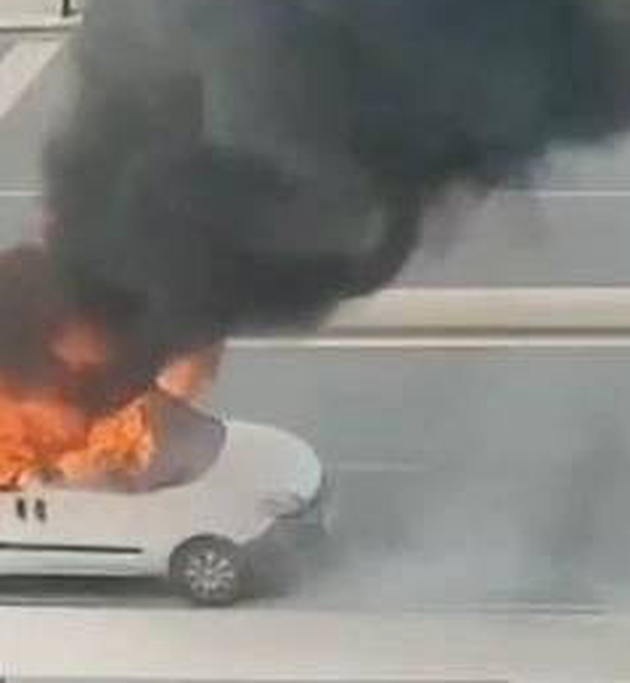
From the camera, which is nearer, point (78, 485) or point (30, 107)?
point (78, 485)

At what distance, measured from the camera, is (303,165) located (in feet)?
86.8

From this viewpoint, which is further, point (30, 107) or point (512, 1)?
point (30, 107)

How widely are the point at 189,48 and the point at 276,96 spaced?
553 mm

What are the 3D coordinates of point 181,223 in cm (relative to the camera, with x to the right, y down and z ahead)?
(-74, -65, 2689)

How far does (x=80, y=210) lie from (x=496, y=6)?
273cm

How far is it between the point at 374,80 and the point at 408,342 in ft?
19.3

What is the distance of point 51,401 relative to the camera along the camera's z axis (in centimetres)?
2747

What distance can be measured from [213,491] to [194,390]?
1106mm

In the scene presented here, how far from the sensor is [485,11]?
26.2 meters

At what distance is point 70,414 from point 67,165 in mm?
1404

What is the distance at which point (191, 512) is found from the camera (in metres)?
27.6

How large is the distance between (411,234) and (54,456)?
7.81ft

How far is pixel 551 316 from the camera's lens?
106 ft

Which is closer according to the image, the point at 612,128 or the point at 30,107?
the point at 612,128

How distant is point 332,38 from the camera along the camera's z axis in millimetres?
26267

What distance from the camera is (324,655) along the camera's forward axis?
1065 inches

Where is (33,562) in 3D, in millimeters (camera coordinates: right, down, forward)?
(-1606, 1259, 27825)

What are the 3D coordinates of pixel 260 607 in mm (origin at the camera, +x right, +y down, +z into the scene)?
(-309, 1510, 27790)

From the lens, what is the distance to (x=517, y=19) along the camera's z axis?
86.2ft

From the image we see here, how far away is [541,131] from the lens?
26877 mm
